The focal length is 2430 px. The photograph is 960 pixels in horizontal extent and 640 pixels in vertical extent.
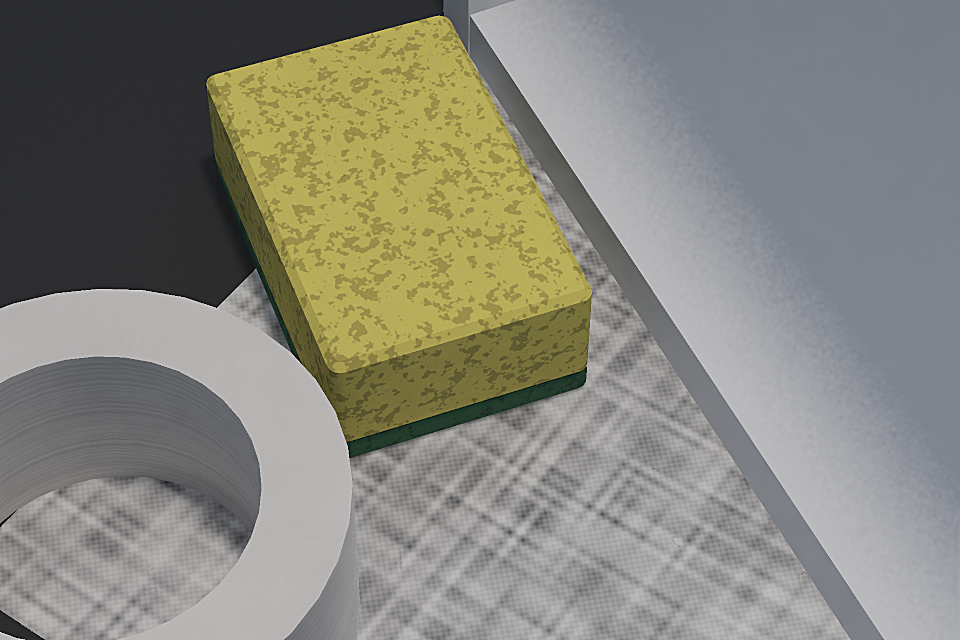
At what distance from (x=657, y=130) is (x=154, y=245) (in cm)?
13.6

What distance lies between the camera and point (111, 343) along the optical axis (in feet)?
1.83

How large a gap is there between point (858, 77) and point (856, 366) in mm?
98

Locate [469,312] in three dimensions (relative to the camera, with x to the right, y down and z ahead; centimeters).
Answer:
(-0.2, -0.2, 57.6)

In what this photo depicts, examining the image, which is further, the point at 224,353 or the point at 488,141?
the point at 488,141

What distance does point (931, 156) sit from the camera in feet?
2.09

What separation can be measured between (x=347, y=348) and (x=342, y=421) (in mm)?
22

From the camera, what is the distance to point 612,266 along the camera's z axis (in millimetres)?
630

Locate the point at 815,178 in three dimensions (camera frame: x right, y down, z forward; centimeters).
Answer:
(8.7, -3.7, 63.2)

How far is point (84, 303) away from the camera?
564mm

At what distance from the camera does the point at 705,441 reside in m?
0.60

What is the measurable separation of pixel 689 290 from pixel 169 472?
0.448 feet

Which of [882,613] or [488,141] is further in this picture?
[488,141]

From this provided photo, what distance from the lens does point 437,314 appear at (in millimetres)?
576

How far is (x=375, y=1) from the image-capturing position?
2.280ft

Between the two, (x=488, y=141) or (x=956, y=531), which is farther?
(x=488, y=141)

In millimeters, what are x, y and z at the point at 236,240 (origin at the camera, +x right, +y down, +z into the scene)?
(-64, -21, 639)

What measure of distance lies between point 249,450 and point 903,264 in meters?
0.18

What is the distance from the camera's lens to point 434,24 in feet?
2.09

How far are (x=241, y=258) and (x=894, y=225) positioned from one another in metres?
0.17

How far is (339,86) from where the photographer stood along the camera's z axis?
0.62m
